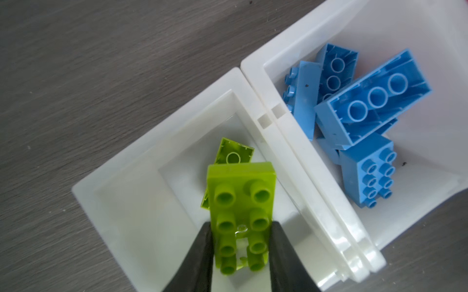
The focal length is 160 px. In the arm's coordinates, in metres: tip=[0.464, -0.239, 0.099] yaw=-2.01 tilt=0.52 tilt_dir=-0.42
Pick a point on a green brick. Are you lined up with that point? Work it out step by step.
Green brick: pixel (241, 184)
Where the gripper would land: (238, 233)
Offset right in the image ≈ 0.001 m
Offset up in the image ≈ 0.030 m
Image right, in the arm's axes = (cos(yaw), sin(yaw)) = (cos(-2.01), sin(-2.01)) = (-0.425, -0.905)
Image up, in the arm's axes = (-sin(yaw), cos(yaw)) = (0.905, -0.425)
Move = offset right × image right + offset up × image up = 0.001 × (-0.425, -0.905) + 0.030 × (0.905, -0.425) = (0.027, -0.014) m
Goal = tip + move = (0.464, -0.239) + (0.027, -0.014) = (0.491, -0.253) m
Length of the move = √(0.027² + (-0.014)²) = 0.030 m
Lined up (within 0.02 m)? 0.030 ≥ 0.02, so no
